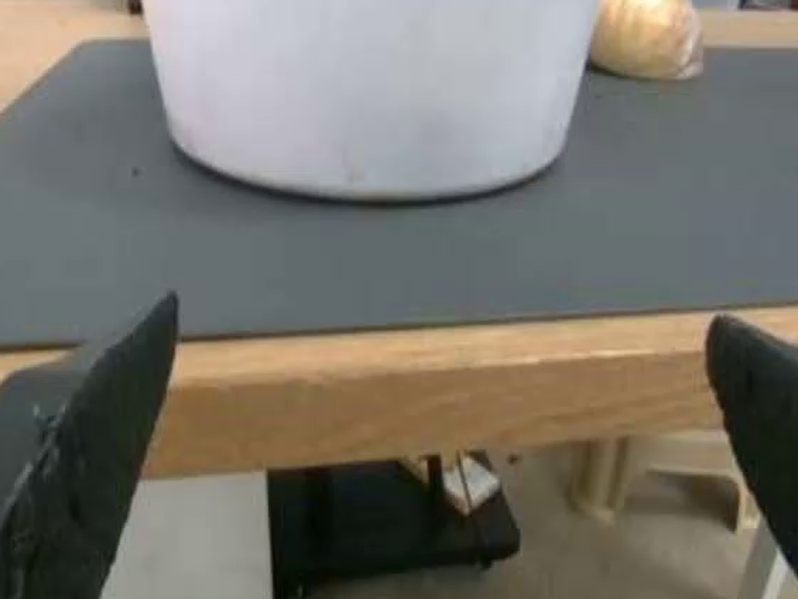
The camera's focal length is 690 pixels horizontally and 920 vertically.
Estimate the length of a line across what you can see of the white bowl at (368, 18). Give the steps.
Physical size: about 18.6 cm
Opposite edges: (144, 8), (591, 29)
Size in the image = sqrt((591 - 144)^2 + (29 - 8)^2) = 447 px
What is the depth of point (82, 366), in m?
0.100
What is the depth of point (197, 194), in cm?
28.7
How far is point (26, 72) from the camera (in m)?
0.451
